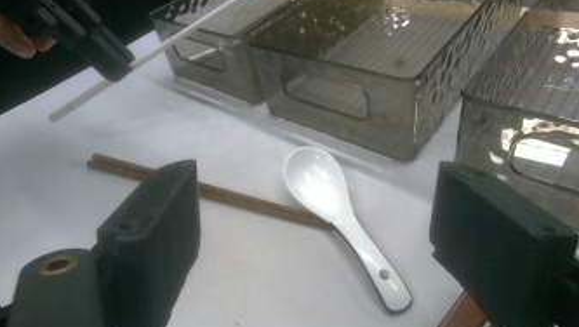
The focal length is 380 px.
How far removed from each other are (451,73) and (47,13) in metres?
0.300

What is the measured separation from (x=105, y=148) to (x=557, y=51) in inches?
17.74

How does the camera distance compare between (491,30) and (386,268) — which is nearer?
(386,268)

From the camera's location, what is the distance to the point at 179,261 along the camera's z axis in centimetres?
8.3

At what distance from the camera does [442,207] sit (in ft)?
0.315

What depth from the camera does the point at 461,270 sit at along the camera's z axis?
90mm

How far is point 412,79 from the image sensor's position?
0.795 ft

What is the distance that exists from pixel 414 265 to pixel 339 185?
2.92 inches

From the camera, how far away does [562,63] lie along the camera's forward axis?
1.132ft

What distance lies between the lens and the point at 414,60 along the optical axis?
0.392 metres

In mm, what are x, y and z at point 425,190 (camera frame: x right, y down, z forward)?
(97, 19, 273)

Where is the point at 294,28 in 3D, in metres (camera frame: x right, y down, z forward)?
(0.005, -0.134, 0.374)

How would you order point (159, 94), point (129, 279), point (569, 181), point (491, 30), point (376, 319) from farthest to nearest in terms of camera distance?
point (159, 94), point (491, 30), point (569, 181), point (376, 319), point (129, 279)

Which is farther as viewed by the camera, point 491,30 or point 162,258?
point 491,30

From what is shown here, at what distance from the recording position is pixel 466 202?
8.7 centimetres

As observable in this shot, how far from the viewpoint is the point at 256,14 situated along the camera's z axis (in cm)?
53.8

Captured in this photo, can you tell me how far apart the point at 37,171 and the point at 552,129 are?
42.9 cm

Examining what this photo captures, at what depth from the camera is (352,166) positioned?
0.303 metres

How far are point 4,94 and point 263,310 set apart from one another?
0.966 metres

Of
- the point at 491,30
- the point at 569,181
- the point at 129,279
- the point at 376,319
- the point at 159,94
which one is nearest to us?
the point at 129,279

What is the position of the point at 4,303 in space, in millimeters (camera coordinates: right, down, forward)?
(-205, 101, 266)

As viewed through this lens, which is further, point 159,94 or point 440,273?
point 159,94

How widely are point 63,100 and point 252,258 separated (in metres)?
0.369
